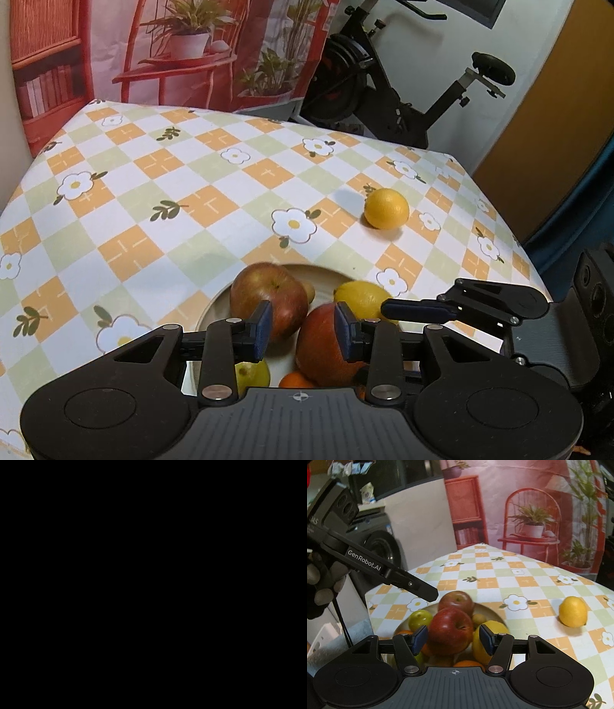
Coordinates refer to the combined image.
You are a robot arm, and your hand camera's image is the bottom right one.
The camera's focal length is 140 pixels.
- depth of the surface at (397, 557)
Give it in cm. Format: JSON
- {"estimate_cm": 119.8}
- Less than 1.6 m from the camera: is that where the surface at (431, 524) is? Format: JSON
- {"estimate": true}
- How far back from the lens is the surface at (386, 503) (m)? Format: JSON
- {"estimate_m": 1.032}
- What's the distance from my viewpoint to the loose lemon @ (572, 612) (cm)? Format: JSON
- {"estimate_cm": 17.6}
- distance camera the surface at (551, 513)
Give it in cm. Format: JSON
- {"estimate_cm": 63.9}
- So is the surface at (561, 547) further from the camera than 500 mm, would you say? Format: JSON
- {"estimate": true}
